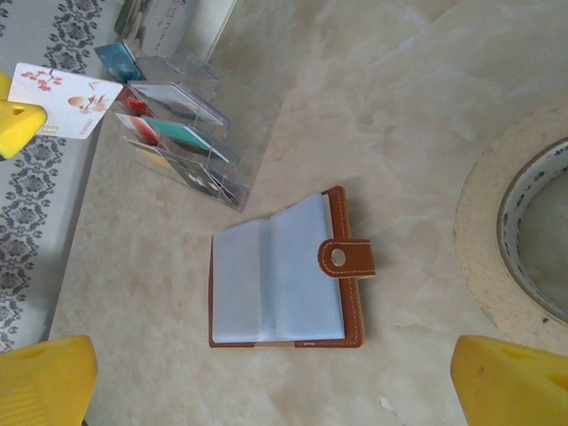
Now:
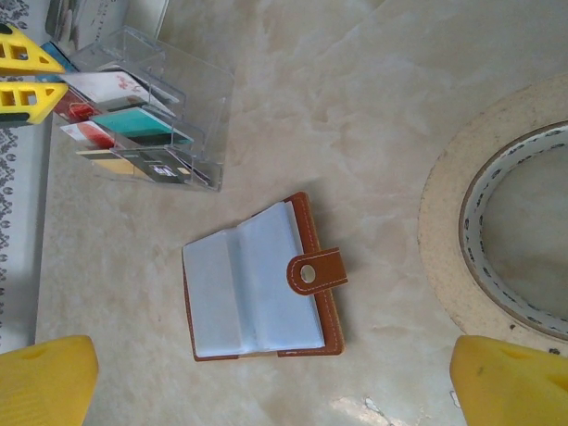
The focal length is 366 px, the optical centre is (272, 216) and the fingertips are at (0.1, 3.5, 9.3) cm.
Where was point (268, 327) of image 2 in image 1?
[289, 317]
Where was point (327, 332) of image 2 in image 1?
[348, 323]
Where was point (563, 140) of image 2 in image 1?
out of view
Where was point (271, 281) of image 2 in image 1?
[299, 268]
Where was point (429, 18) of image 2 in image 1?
[484, 33]
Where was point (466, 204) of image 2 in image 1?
[507, 198]
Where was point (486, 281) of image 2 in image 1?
[521, 276]
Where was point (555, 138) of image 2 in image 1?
out of view
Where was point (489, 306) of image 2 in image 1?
[522, 299]
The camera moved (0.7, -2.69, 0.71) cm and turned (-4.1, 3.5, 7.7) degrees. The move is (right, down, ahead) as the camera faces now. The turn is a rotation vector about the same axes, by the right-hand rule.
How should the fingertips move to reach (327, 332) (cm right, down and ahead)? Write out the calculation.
In image 1: (348, 323)
Lens distortion: small
With the camera's turn undone = (348, 323) rotated by (4.1, -3.5, -7.7) degrees = (335, 285)
Disparity in y = 285 - 332 = -47 px
Pixels from centre = 285 - 216 = 69 px
Depth = (focal length * move down - pixels from centre * move ahead) / disparity = (366 * (-2.69) - 69 * 0.71) / (-47) = (-984.54 - 48.99) / (-47) = -1033.53 / (-47) = 22.0 cm
Right of the camera = (x - centre x) * depth / focal length = (327 - 272) * 22.0 / 366 = 3.3 cm
Down from the camera = (y - centre y) * depth / focal length = (332 - 216) * 22.0 / 366 = 7.0 cm
Offset = (right, down, depth) - fingertips = (3.3, 7.0, 22.0) - (0.1, 3.5, 9.3) = (3.2, 3.5, 12.7) cm
Would closing now pinch that exact spot? no
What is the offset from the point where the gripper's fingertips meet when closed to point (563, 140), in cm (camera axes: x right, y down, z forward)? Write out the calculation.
In image 1: out of view, so can't triangulate
Depth: about 14.8 cm
Right of the camera: about 12.0 cm
Down from the camera: about -3.2 cm
Offset = (right, down, depth) - fingertips = (12.0, -3.2, 14.8) - (0.1, 3.5, 9.3) = (11.9, -6.7, 5.5) cm
Would closing now pinch that exact spot? no
